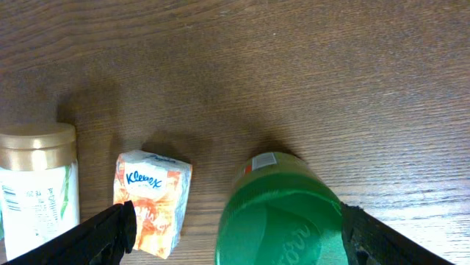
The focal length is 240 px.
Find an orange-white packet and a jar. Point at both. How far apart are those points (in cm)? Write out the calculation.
Orange-white packet: at (152, 179), depth ≈ 17.4 cm
Jar: at (38, 149), depth ≈ 16.9 cm
Difference in the image plane ≈ 8.3 cm
Depth difference = 17.4 - 16.9 = 0.5 cm
Distance = √(difference in the image plane² + depth difference²) = √(8.3² + 0.5²) = 8.3 cm
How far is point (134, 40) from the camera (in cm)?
18.8
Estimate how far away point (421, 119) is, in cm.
16.1
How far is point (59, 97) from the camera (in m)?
0.208
